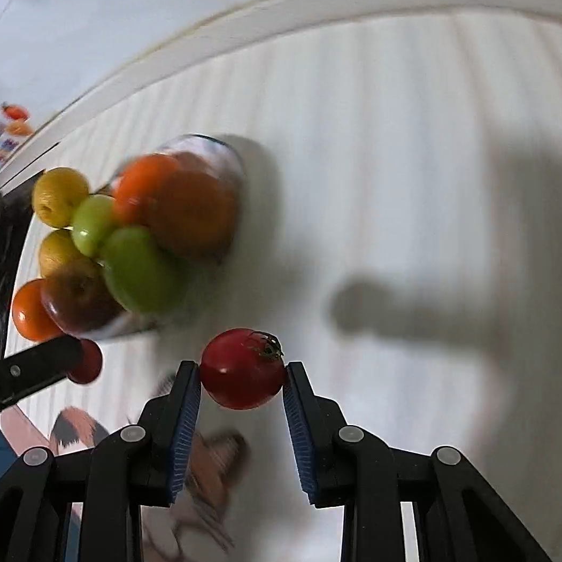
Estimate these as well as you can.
Suppose someone stood far beyond both objects, looking straight back toward the camera. Which would be farther from them, the small red tomato at (x=241, y=366) or the dark red apple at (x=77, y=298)? the small red tomato
Seen from the camera, does reaching the dark red apple from its left put the hand between the small red tomato at (x=241, y=366) and the dark red apple? no
After a horizontal mirror of the image, is the dark red apple found to the left or right of the small red tomato at (x=241, y=366)? right
Suppose a radar at the camera lens pinged once. Would the echo off the dark red apple arrive before the echo off the small red tomato at (x=241, y=366)? no
